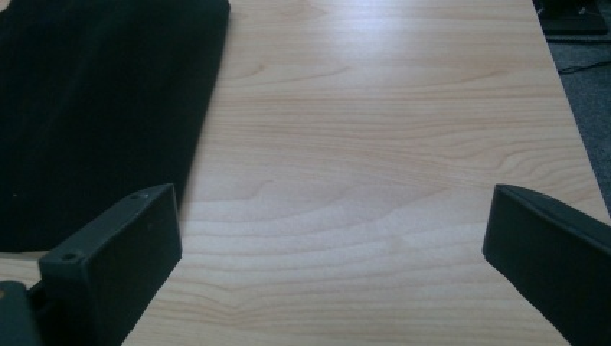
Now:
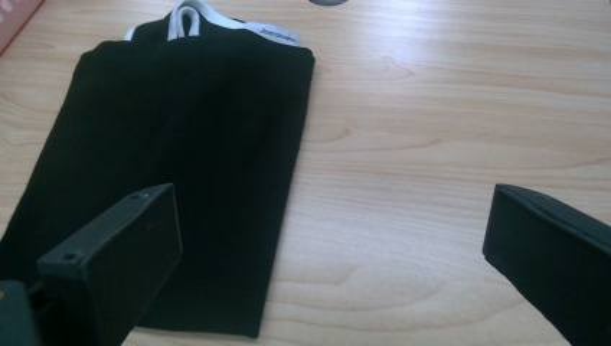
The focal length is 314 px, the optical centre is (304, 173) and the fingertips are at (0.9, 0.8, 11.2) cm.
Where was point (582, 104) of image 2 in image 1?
[481, 27]
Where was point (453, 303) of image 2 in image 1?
[356, 205]
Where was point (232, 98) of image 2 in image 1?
[143, 40]
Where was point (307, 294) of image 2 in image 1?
[219, 211]
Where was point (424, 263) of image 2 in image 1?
[331, 173]
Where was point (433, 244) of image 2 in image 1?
[339, 156]
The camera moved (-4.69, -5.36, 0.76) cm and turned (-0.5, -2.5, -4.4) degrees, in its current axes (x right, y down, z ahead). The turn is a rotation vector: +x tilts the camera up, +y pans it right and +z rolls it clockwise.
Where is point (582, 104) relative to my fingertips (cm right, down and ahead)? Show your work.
In image 1: (481, 27)
Lens distortion: small
Corrected for the turn = (481, 27) rotated by (0.5, 2.5, 4.4) degrees = (512, 35)
Parallax in x = 512 - 582 = -70 px
Pixels from centre = 512 - 304 = 208 px
Depth = (focal length × move right - pixels from centre × move ahead) / parallax = (314 × (-4.69) - 208 × 0.76) / (-70) = (-1472.66 - 158.08) / (-70) = -1630.74 / (-70) = 23.3 cm
Right of the camera ≈ 20.9 cm
Down from the camera ≈ -5.2 cm
From the fingertips = (right, down, depth) - fingertips = (20.9, -5.2, 23.3) - (0.9, 0.8, 11.2) = (20.0, -6.0, 12.1) cm
Between the fingers? no
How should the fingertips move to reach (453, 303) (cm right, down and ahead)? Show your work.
In image 1: (356, 205)
Lens distortion: small
Corrected for the turn = (356, 205) rotated by (0.5, 2.5, 4.4) degrees = (368, 207)
Parallax in y = 207 - 303 = -96 px
Pixels from centre = 207 - 173 = 34 px
Depth = (focal length × move down - pixels from centre × move ahead) / parallax = (314 × (-5.36) - 34 × 0.76) / (-96) = (-1683.04 - 25.84) / (-96) = -1708.88 / (-96) = 17.8 cm
Right of the camera = (x - centre x) × depth / focal length = (453 - 304) × 17.8 / 314 = 8.4 cm
Down from the camera = (y - centre y) × depth / focal length = (303 - 173) × 17.8 / 314 = 7.4 cm
From the fingertips = (right, down, depth) - fingertips = (8.4, 7.4, 17.8) - (0.9, 0.8, 11.2) = (7.5, 6.6, 6.6) cm
Between the fingers? no
